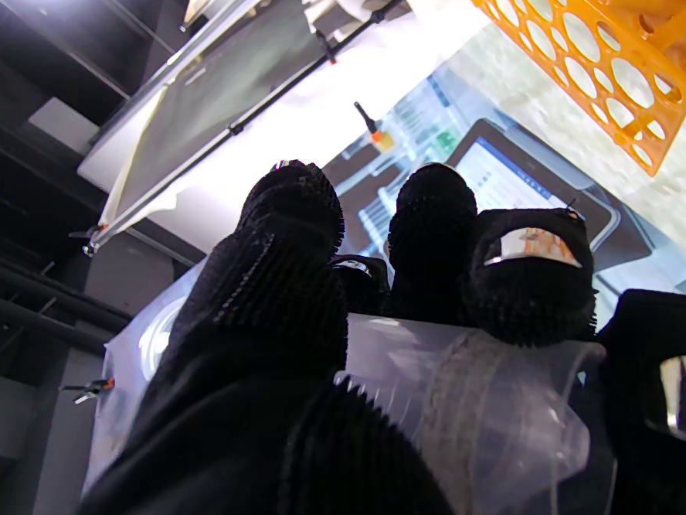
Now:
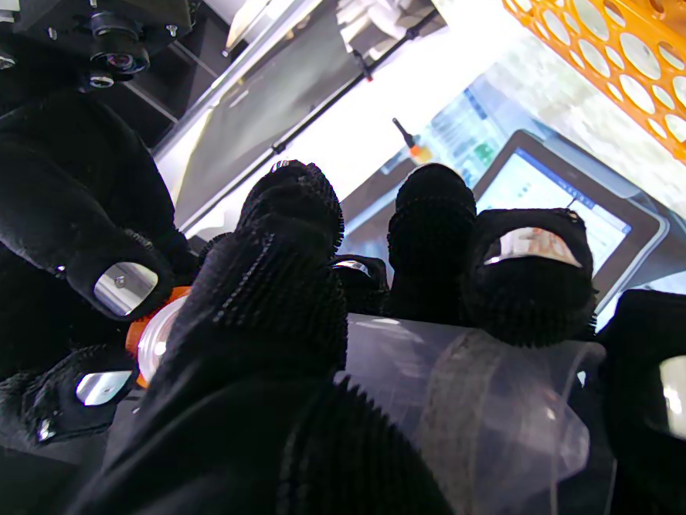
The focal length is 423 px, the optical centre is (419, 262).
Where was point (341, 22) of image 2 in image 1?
[305, 2]
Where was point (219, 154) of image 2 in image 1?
[173, 133]
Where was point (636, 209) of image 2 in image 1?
[590, 200]
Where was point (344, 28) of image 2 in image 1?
[309, 9]
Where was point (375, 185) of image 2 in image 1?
[334, 170]
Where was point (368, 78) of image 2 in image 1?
[332, 60]
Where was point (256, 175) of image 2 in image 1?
[213, 157]
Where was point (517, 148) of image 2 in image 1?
[478, 137]
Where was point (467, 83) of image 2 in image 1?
[431, 70]
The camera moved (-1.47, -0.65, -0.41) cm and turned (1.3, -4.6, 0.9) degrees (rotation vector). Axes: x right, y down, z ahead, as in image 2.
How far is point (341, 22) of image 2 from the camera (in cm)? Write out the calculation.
Match in image 1: (305, 2)
Lens distortion: small
Corrected for the turn = (305, 2) rotated by (-1.3, 4.6, -0.9) degrees = (338, 21)
Disparity in x = 338 - 341 = -3 px, too small to triangulate
Depth ≈ 208.4 cm
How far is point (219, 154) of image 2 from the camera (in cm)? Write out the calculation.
Match in image 1: (173, 133)
Lens distortion: small
Corrected for the turn = (173, 133) rotated by (-1.3, 4.6, -0.9) degrees = (216, 152)
Disparity in x = 216 - 219 = -3 px, too small to triangulate
Depth ≈ 196.4 cm
